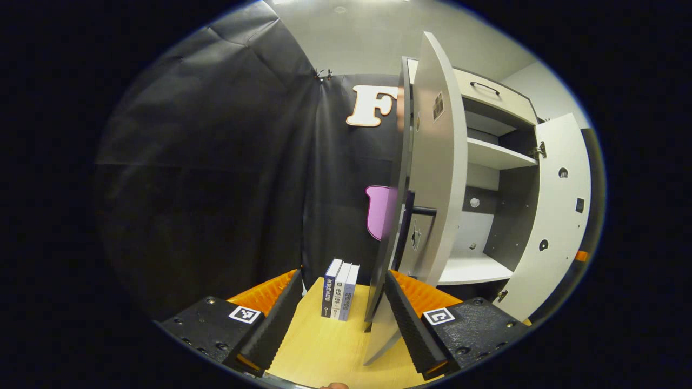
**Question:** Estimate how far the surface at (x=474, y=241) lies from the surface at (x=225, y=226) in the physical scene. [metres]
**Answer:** 0.956 m.

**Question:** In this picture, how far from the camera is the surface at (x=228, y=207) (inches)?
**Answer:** 18.1 in.

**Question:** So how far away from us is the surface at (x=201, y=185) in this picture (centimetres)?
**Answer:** 34.9 cm.

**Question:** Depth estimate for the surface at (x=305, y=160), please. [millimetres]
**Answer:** 841 mm.

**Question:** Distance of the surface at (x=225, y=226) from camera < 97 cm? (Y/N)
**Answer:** Y.

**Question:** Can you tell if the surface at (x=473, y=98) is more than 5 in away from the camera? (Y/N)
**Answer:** Y.

